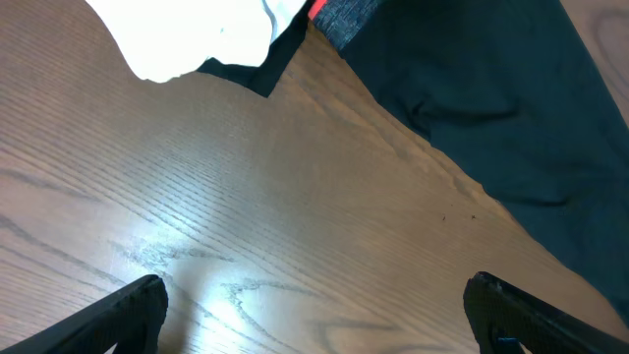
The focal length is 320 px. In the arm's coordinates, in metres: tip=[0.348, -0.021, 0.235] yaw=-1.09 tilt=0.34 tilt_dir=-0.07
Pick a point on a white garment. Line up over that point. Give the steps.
White garment: at (171, 33)
Spot straight below the gripper: (273, 170)
Offset right in the image: about -0.082 m
Offset up in the image: about 0.117 m
Image right, in the arm's axes = (cos(yaw), sin(yaw)) = (cos(-1.09), sin(-1.09)) = (0.462, -0.887)
Image up, in the arm's axes = (-sin(yaw), cos(yaw)) = (0.887, 0.462)
Move = offset right * image right + offset up * image up = -0.082 * (0.462, -0.887) + 0.117 * (0.887, 0.462) = (0.066, 0.127) m
Target = tip + move = (0.348, -0.021) + (0.066, 0.127) = (0.414, 0.106) m
Distance to move = sqrt(0.066^2 + 0.127^2) = 0.143 m
Lined up before the move (within 0.02 m)? 0.143 >= 0.02, so no
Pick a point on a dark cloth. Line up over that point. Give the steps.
Dark cloth: at (475, 67)
Spot straight below the gripper: (273, 170)
Offset right in the image: about 0.213 m
Offset up in the image: about 0.111 m
Image right, in the arm's axes = (cos(yaw), sin(yaw)) = (cos(-1.09), sin(-1.09)) = (0.462, -0.887)
Image up, in the arm's axes = (-sin(yaw), cos(yaw)) = (0.887, 0.462)
Move = offset right * image right + offset up * image up = 0.213 * (0.462, -0.887) + 0.111 * (0.887, 0.462) = (0.197, -0.138) m
Target = tip + move = (0.348, -0.021) + (0.197, -0.138) = (0.545, -0.159) m
Distance to move = sqrt(0.197^2 + (-0.138)^2) = 0.241 m
Lined up before the move (within 0.02 m)? 0.241 >= 0.02, so no
